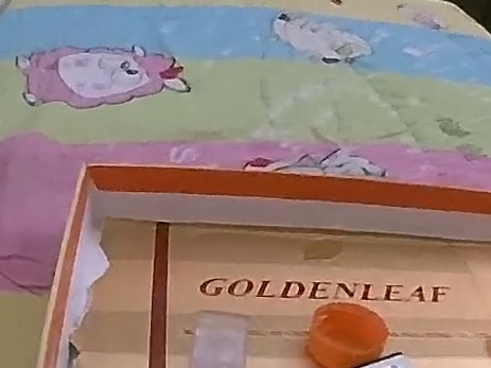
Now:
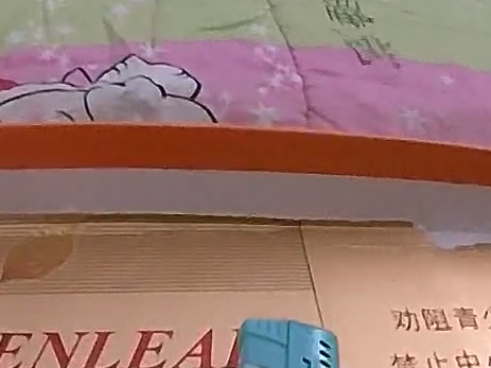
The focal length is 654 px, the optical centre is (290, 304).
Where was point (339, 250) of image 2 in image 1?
[477, 254]
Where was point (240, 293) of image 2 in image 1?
[431, 270]
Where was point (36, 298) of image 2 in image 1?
[328, 268]
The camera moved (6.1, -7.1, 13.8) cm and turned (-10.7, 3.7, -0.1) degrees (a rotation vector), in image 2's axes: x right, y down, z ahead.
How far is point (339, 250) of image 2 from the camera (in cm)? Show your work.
Match in image 1: (477, 254)
Lens distortion: too large to triangulate
Depth by eye ≈ 18.1 cm
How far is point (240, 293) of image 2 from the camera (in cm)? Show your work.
Match in image 1: (431, 270)
Lens distortion: small
With the camera's turn undone = (431, 270) rotated by (10.7, -3.7, 0.1) degrees = (391, 146)
Parallax in x = 391 − 240 = 151 px
Pixels from centre = 391 − 290 = 101 px
Depth = (focal length × move right − pixels from centre × move ahead) / parallax = (654 × 6.1 − 101 × 13.8) / 151 = (3989.4 − 1393.8) / 151 = 2595.6 / 151 = 17.2 cm
